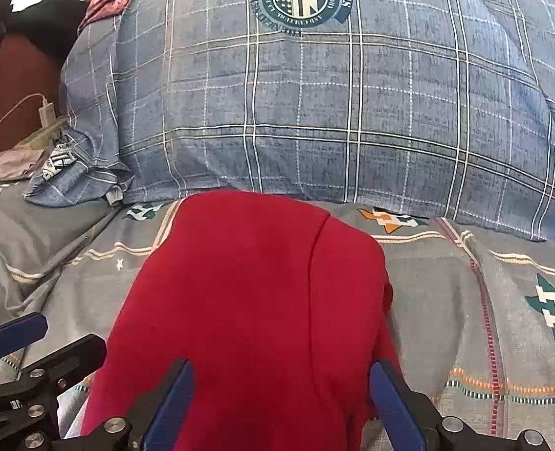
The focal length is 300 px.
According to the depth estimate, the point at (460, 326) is 210 millimeters from the camera.
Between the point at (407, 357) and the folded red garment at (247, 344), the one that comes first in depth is the folded red garment at (247, 344).
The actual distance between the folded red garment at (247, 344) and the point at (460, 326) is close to 182 millimeters.
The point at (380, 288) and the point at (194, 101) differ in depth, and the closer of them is the point at (380, 288).
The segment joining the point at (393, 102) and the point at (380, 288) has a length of 305 millimeters.
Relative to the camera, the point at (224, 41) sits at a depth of 417 millimeters.
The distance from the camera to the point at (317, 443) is 114 millimeters.
